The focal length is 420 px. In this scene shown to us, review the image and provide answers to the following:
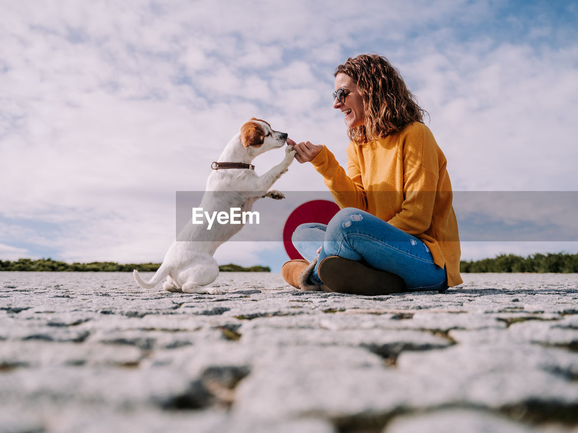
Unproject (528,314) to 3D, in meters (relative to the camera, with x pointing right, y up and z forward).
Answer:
(1.21, -0.50, 2.17)

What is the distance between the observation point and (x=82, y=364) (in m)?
1.14

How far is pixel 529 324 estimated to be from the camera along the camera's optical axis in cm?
177

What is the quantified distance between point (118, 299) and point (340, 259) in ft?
5.77

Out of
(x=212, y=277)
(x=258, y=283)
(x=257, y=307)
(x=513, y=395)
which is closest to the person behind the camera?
(x=513, y=395)

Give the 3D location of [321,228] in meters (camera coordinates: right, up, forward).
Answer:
(0.36, -0.13, 4.64)

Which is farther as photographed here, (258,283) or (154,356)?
(258,283)

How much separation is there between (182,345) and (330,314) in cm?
97

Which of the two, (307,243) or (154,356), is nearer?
(154,356)

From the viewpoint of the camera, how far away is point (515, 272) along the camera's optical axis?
1187cm

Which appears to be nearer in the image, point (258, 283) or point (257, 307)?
point (257, 307)

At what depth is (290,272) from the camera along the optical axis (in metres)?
4.50

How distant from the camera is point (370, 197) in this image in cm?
429

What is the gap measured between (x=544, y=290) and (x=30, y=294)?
16.4ft

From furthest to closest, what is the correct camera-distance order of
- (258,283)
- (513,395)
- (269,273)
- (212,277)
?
(269,273) > (258,283) > (212,277) > (513,395)

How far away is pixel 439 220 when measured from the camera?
386cm

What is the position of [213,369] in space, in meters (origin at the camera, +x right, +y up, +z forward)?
(-0.19, -0.39, 1.07)

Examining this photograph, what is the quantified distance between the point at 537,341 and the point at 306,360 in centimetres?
86

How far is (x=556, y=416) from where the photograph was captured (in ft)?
2.79

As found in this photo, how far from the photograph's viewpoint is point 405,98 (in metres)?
4.16

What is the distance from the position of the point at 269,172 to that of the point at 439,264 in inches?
74.2

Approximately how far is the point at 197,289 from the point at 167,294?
0.28 meters

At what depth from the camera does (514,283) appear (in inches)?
245
